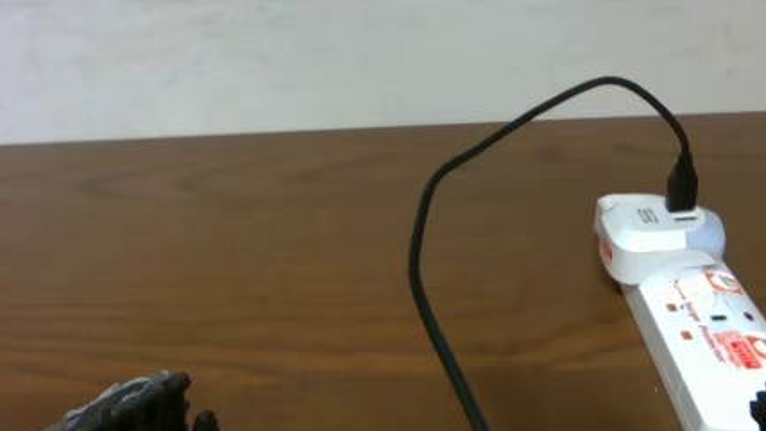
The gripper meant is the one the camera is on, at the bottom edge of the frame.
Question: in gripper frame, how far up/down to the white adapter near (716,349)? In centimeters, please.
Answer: down 11.6 cm

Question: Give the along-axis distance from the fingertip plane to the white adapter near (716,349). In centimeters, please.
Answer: ~17.0 cm

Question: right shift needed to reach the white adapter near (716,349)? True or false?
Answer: true

